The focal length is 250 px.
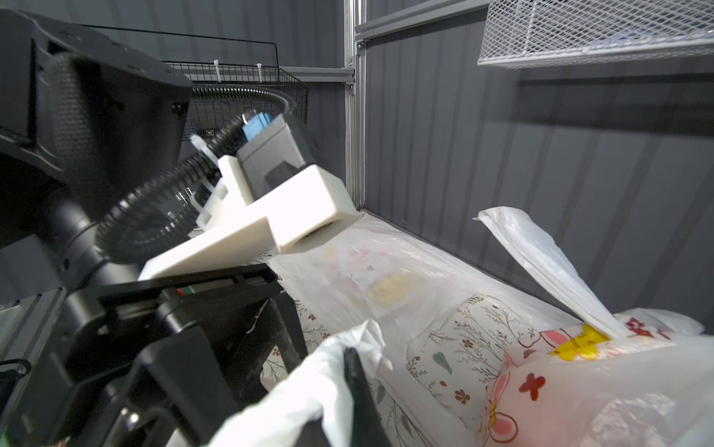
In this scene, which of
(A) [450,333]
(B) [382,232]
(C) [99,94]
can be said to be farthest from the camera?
(B) [382,232]

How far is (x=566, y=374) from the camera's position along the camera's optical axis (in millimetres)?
204

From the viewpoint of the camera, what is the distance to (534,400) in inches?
8.26

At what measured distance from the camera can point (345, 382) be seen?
7.5cm

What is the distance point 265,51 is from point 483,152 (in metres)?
0.526

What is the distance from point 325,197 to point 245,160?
3.7 cm

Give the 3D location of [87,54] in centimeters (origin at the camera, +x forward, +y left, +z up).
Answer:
(9.5, 9.9, 5.9)

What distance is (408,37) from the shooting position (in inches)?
22.55

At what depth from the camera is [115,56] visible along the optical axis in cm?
10.9

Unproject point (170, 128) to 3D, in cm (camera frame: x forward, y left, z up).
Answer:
(12.6, 8.9, 4.3)

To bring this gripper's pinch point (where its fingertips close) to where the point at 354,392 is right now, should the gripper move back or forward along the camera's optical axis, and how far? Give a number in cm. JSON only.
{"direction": "back", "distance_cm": 2.4}

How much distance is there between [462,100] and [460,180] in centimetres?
15.2

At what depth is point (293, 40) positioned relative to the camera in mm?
612

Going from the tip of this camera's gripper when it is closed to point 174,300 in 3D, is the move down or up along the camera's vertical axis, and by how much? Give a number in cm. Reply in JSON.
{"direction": "up", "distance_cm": 2.2}

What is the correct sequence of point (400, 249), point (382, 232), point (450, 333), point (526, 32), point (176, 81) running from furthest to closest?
point (382, 232)
point (400, 249)
point (450, 333)
point (526, 32)
point (176, 81)

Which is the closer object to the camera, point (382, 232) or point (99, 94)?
point (99, 94)

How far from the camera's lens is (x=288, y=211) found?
0.080 metres

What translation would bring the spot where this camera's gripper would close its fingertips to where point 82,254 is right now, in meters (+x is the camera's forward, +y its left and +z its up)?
(0.015, 0.117, 0.036)

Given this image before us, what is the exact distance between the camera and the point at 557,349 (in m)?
0.246

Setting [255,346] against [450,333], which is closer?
[255,346]

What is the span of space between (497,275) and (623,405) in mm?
377

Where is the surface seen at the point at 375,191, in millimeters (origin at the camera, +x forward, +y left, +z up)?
(808, -93, 84)

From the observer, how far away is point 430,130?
0.582m

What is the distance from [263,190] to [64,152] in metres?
0.087

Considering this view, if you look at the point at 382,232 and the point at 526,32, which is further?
the point at 382,232

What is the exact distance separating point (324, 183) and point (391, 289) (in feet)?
1.403

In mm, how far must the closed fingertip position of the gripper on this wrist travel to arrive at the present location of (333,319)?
337
